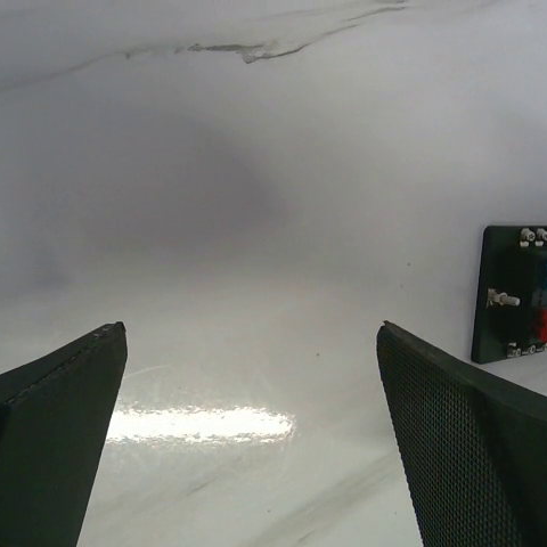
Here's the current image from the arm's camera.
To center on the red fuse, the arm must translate right.
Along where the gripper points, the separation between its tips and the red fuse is 65 mm.
